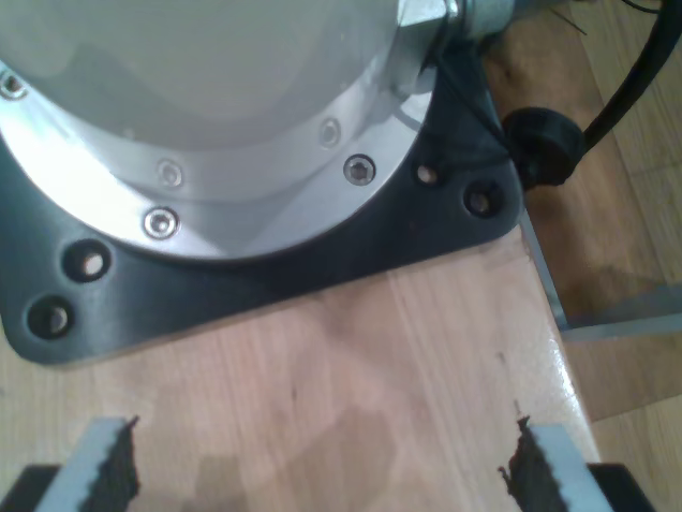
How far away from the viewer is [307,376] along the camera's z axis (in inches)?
7.26

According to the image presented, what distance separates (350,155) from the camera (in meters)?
0.179

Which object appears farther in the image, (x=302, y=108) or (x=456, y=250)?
(x=456, y=250)

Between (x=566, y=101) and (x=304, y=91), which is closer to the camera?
(x=304, y=91)

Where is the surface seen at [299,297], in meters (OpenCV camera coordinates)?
(-0.012, 0.012, 0.187)

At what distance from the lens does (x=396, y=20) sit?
13.9cm

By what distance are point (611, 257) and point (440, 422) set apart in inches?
33.95

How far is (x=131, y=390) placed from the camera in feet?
0.590

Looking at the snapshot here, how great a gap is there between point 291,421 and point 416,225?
6.6 cm

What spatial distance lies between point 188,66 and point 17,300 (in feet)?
0.321

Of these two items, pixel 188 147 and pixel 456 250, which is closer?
pixel 188 147

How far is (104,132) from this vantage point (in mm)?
137

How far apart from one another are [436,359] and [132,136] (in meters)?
0.103

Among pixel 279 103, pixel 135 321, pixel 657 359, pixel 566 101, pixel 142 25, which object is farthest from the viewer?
pixel 566 101

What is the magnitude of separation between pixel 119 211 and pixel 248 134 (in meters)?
0.051

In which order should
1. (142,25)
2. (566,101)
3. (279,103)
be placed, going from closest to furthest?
(142,25) < (279,103) < (566,101)

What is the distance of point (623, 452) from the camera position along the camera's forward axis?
91.2 centimetres

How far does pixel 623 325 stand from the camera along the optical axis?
1.864 ft

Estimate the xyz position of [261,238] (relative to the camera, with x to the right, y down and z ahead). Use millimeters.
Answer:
(-21, -5, 174)

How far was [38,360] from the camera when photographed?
175 mm

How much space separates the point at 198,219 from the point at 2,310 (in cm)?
5.8

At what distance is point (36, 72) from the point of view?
12.0 centimetres

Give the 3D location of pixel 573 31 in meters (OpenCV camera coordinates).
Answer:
(0.367, -0.354, 1.046)
